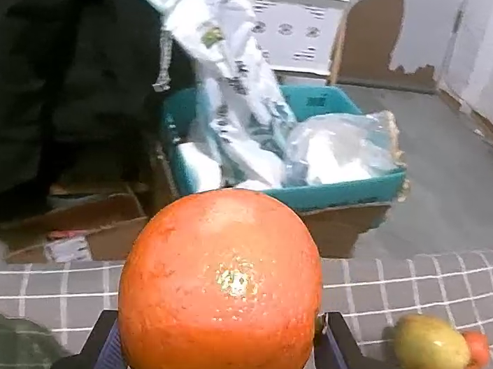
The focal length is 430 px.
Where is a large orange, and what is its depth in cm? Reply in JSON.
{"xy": [222, 277], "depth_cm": 9.2}
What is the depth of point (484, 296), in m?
0.432
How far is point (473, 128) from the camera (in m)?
1.623
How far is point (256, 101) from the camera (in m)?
0.587
